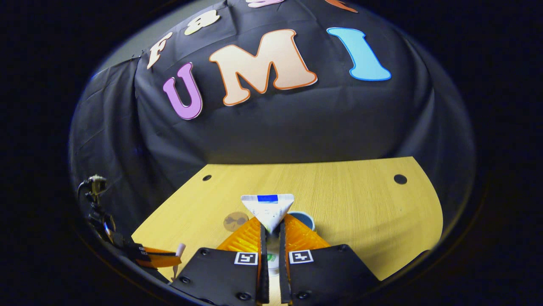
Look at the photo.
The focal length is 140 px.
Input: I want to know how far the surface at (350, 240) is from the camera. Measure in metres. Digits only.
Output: 0.205
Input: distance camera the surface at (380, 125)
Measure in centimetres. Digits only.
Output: 37.4
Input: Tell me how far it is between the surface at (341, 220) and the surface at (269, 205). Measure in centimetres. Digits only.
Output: 25.7
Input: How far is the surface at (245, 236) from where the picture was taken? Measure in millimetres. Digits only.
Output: 89
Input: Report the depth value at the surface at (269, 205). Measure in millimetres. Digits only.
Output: 120
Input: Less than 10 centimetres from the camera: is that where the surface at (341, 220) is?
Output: No.
